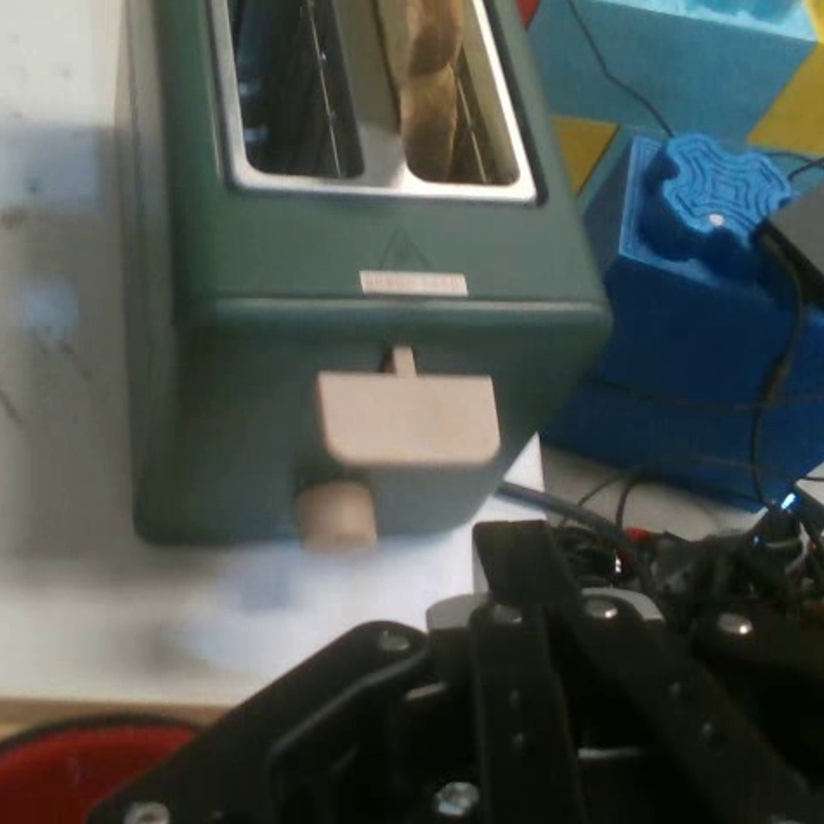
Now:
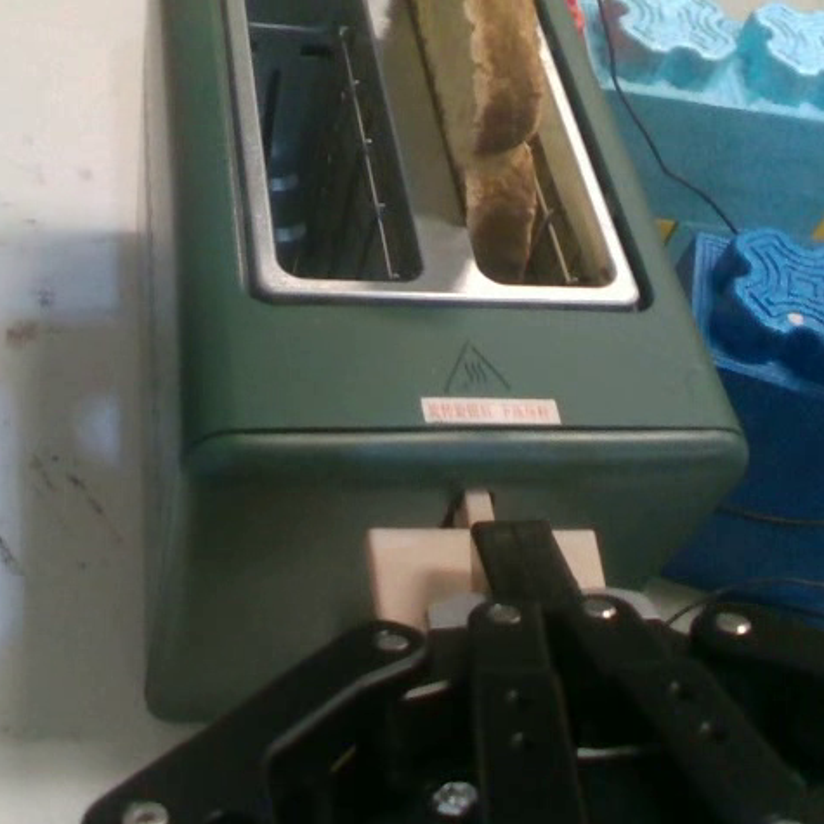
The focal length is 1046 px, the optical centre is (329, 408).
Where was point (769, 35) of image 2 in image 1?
out of view
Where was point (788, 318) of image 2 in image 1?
[709, 218]
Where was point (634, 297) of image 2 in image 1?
[533, 195]
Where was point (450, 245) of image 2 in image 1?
[387, 149]
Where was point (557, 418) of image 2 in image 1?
[465, 290]
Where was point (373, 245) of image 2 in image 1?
[325, 148]
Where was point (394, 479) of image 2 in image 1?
[338, 335]
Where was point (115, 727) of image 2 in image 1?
[107, 548]
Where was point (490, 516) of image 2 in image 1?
[412, 366]
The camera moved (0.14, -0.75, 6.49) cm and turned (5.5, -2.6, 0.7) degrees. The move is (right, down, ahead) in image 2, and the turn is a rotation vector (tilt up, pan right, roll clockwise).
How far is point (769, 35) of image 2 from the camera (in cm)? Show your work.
In image 1: out of view, so can't triangulate
Depth by eye ~ 110.5 cm
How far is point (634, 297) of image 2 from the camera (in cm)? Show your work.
In image 1: (533, 195)
Lens distortion: small
With the camera's turn undone = (533, 195) rotated by (-5.5, 2.6, -0.7) degrees = (577, 294)
Disparity in x = 577 - 634 = -57 px
Pixels from centre = 577 - 329 = 248 px
Depth = (focal length * move right - pixels from centre * move ahead) / disparity = (1046 * 0.14 - 248 * 6.49) / (-57) = (146.44 - 1609.52) / (-57) = -1463.08 / (-57) = 25.7 cm
